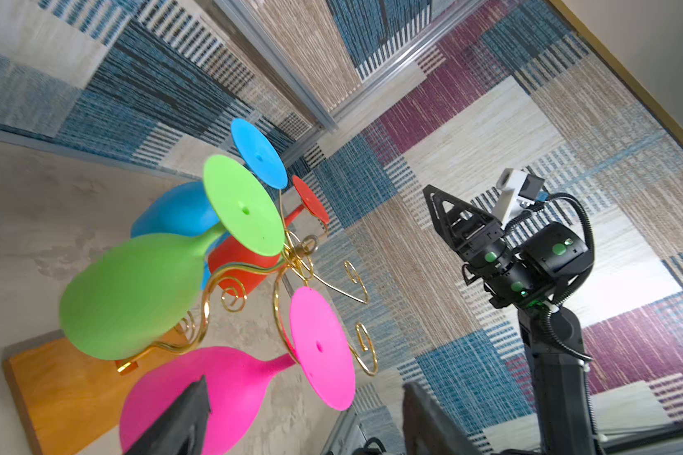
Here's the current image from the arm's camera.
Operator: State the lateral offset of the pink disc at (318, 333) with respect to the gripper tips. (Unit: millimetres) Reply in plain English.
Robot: Approximately 12 millimetres to the right.
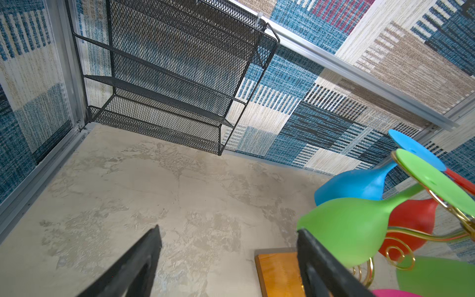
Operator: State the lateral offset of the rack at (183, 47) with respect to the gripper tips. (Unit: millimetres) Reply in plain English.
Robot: Approximately 106 millimetres to the left.
